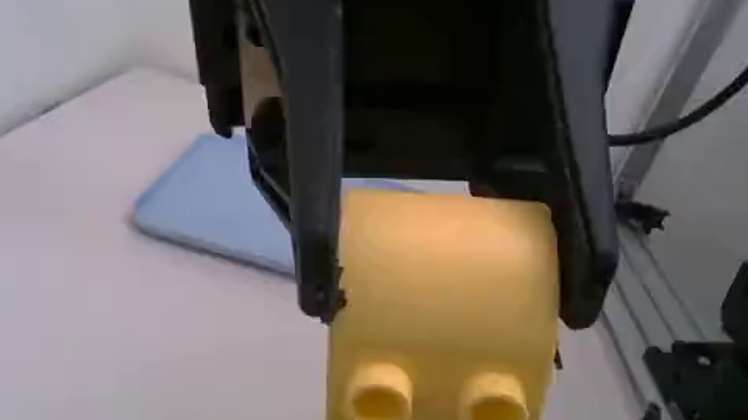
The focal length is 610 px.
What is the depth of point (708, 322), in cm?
70.2
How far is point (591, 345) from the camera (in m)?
0.644
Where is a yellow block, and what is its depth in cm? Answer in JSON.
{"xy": [442, 313], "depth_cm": 8.3}
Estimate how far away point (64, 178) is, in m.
0.609
